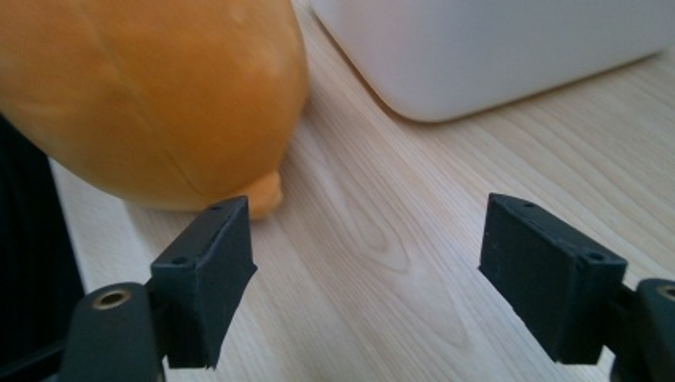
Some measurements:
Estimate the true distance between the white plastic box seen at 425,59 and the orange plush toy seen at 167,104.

It comes to 121 millimeters.

